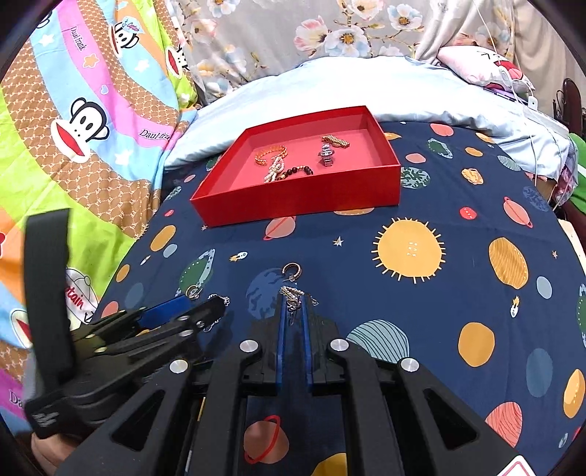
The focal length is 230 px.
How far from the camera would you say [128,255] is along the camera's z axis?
1.049 ft

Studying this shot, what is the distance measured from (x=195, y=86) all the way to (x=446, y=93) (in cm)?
109.2

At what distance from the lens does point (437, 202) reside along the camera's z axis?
0.213 metres

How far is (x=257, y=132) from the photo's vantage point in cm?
40.6

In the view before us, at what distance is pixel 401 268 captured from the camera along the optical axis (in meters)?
0.178

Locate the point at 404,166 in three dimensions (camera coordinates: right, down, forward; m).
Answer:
(0.150, -0.109, 0.270)

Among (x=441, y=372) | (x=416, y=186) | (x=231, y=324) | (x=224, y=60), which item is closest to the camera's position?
(x=441, y=372)

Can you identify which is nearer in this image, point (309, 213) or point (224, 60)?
point (309, 213)

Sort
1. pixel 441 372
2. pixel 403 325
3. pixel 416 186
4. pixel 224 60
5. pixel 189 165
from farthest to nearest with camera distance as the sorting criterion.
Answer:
pixel 224 60, pixel 189 165, pixel 416 186, pixel 403 325, pixel 441 372

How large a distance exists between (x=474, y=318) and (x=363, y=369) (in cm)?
13.4

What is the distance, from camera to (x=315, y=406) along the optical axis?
0.128 m

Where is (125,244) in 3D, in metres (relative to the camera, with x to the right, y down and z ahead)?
(-0.359, -0.006, 0.386)

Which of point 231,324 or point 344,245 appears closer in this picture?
point 231,324

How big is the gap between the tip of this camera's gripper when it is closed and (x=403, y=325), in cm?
8.6

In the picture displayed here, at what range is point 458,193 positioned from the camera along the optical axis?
0.212 metres

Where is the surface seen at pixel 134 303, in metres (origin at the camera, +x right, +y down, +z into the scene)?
(-0.210, 0.075, 0.237)

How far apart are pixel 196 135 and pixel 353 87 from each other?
0.466 meters

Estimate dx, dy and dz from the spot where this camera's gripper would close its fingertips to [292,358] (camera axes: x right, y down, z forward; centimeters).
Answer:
(-0.3, 4.7, 2.6)

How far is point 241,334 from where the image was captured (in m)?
0.180

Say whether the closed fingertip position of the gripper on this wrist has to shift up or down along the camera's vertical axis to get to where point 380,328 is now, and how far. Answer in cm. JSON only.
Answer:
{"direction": "down", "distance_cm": 2.4}

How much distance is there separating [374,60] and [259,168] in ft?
3.117

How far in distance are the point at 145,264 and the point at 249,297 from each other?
199 millimetres

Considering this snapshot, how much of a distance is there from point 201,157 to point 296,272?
41.2 cm

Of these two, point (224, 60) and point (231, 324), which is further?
point (224, 60)

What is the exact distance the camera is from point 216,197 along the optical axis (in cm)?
24.5

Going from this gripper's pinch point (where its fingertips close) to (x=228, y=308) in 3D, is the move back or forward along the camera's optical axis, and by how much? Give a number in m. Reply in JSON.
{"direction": "forward", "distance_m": 0.072}

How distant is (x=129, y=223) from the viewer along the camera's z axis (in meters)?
0.406
